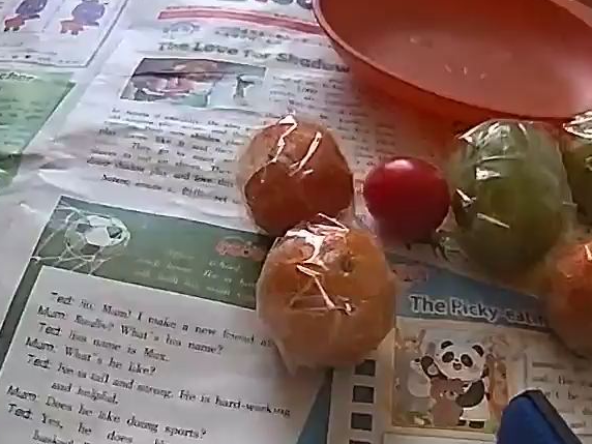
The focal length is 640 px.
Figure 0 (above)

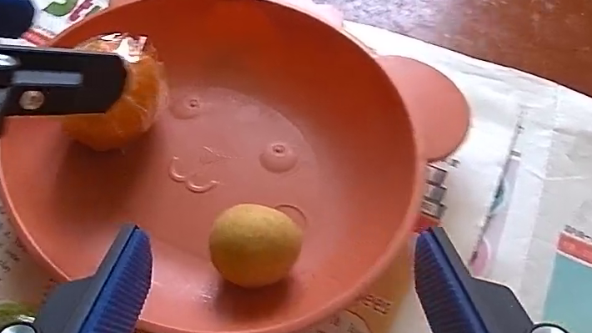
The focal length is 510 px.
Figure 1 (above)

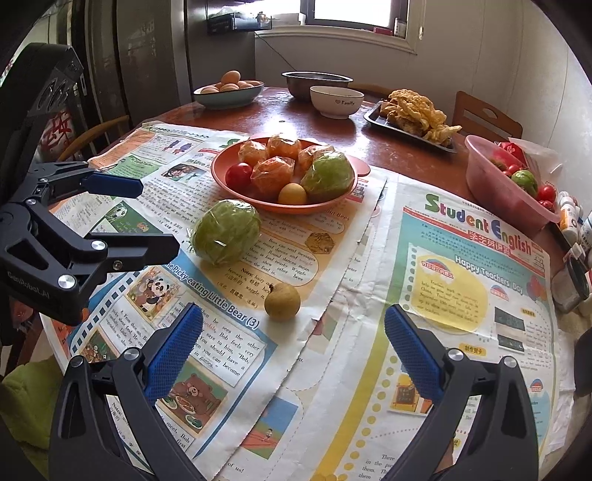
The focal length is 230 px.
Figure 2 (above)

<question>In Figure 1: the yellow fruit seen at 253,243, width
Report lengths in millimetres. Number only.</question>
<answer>27</answer>
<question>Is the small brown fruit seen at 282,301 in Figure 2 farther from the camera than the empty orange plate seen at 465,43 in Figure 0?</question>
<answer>No.</answer>
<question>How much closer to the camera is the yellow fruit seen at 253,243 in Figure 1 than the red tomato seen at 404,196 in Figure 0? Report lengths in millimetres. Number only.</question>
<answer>66</answer>
